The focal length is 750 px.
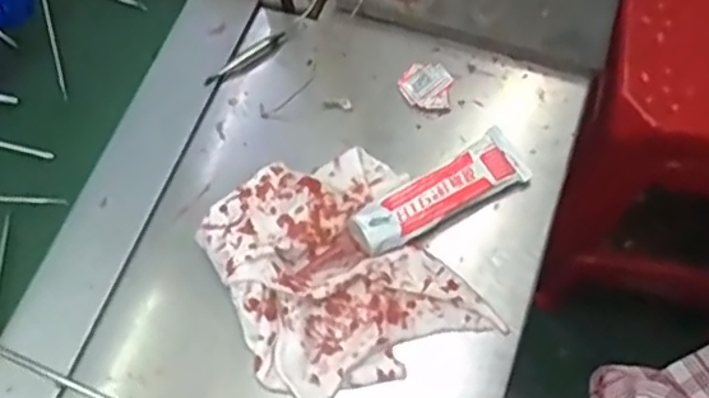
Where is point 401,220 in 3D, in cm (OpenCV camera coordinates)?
(2.5, 1.1, 40.5)

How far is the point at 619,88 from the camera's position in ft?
2.507

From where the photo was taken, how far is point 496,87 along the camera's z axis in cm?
46.0

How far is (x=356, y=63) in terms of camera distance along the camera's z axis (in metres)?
0.472

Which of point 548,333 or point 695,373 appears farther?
point 548,333

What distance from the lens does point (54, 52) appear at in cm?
48.9

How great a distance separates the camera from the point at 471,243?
1.372ft

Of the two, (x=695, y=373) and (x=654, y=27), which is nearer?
(x=695, y=373)

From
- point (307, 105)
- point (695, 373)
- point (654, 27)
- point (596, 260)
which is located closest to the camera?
point (695, 373)

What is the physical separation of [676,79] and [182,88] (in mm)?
526

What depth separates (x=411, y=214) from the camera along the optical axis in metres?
0.405

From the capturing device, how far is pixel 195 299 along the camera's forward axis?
41.2cm

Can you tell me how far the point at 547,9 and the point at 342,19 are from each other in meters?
0.132

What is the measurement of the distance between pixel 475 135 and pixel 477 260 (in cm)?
7.8

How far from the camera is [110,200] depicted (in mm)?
447

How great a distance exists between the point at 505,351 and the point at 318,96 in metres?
0.189

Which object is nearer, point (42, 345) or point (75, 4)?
point (42, 345)

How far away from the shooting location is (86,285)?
423 mm

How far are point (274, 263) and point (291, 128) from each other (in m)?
0.101

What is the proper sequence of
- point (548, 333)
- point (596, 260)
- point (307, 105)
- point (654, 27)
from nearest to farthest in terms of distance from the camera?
1. point (307, 105)
2. point (654, 27)
3. point (596, 260)
4. point (548, 333)

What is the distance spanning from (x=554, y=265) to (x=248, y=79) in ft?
2.193

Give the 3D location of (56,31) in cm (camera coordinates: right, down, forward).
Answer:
(-19.7, -11.1, 49.4)

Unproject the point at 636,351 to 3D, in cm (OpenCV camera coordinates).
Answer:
(41.8, 22.6, 110.6)
